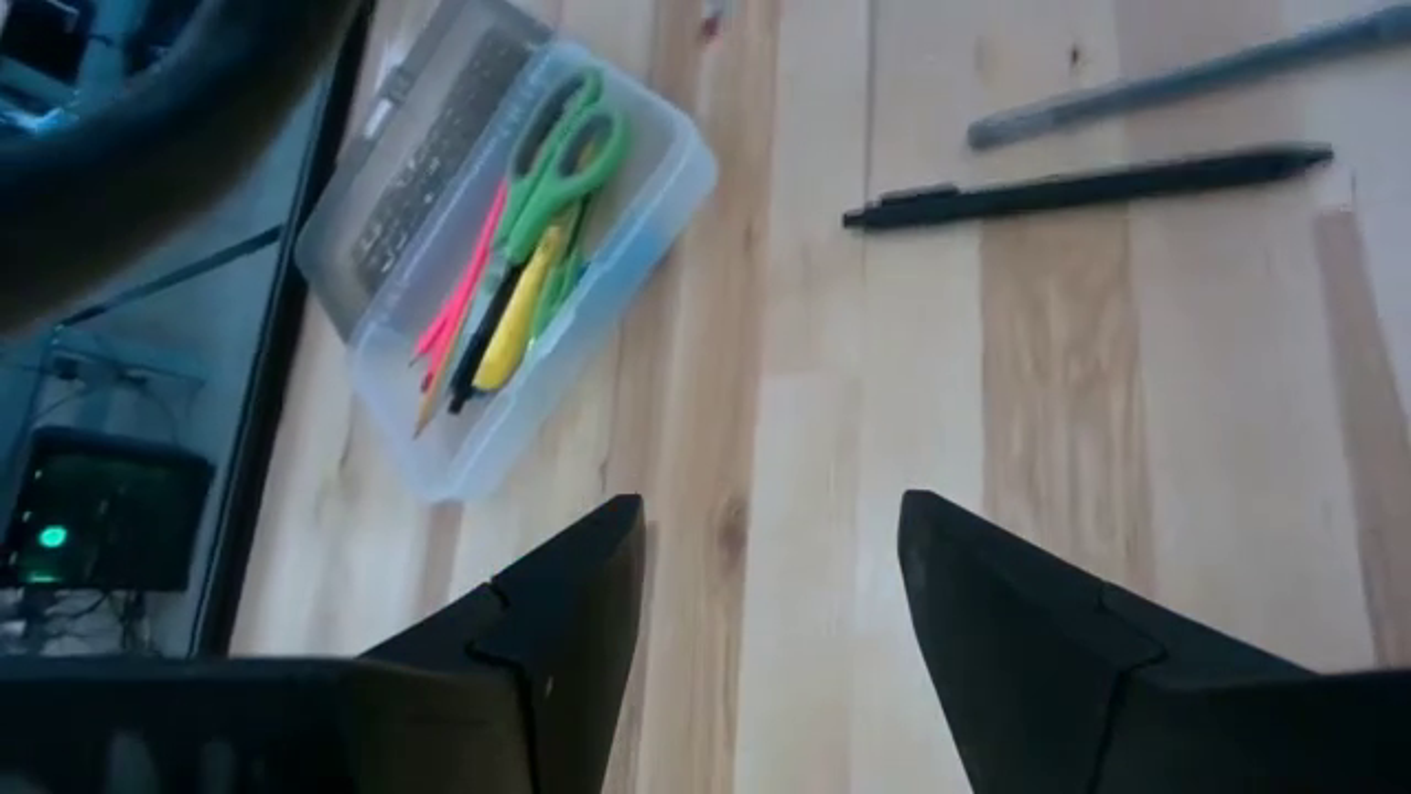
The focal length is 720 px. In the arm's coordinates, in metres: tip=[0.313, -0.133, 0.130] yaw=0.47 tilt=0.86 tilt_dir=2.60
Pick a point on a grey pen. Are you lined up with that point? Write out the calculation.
Grey pen: at (1334, 36)
Going straight down, the gripper lands at: (982, 596)
Offset right in the picture ~ 0.120 m
Offset up in the picture ~ 0.150 m
Picture right, in the arm's axes = (cos(yaw), sin(yaw)) = (cos(0.47), sin(0.47)) = (0.892, 0.453)
Picture up, in the arm's axes = (-sin(yaw), cos(yaw)) = (-0.453, 0.892)
Move = offset right * picture right + offset up * picture up = 0.120 * (0.892, 0.453) + 0.150 * (-0.453, 0.892) = (0.039, 0.188) m
Goal = tip + move = (0.313, -0.133) + (0.039, 0.188) = (0.352, 0.055) m
Distance to move = sqrt(0.039**2 + 0.188**2) = 0.192 m
Lined up (within 0.02 m)? 0.192 >= 0.02, so no
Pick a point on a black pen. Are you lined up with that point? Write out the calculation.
Black pen: at (938, 206)
Going straight down, the gripper lands at: (982, 596)
Offset right in the picture ~ 0.004 m
Offset up in the picture ~ 0.136 m
Picture right, in the arm's axes = (cos(yaw), sin(yaw)) = (cos(0.47), sin(0.47)) = (0.892, 0.453)
Picture up, in the arm's axes = (-sin(yaw), cos(yaw)) = (-0.453, 0.892)
Move = offset right * picture right + offset up * picture up = 0.004 * (0.892, 0.453) + 0.136 * (-0.453, 0.892) = (-0.058, 0.123) m
Goal = tip + move = (0.313, -0.133) + (-0.058, 0.123) = (0.255, -0.010) m
Distance to move = sqrt((-0.058)**2 + 0.123**2) = 0.136 m
Lined up (within 0.02 m)? 0.136 >= 0.02, so no
